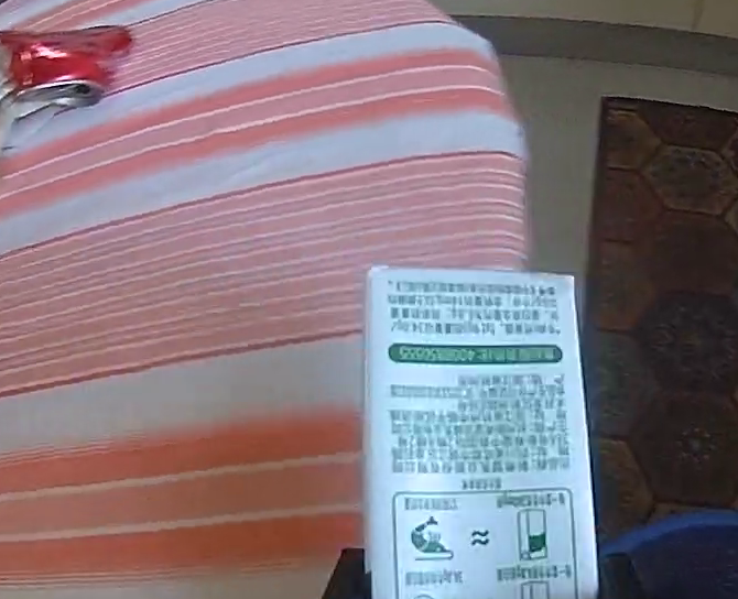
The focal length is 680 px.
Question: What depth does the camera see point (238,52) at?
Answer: 14.8 inches

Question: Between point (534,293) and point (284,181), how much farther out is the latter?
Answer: 7.0 inches

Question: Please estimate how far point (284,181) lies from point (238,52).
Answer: 4.8 inches

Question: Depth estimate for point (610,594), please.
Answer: 3.9 inches

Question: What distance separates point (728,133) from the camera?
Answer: 34.4 inches

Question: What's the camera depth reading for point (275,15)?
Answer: 15.4 inches

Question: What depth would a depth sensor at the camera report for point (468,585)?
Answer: 4.1 inches

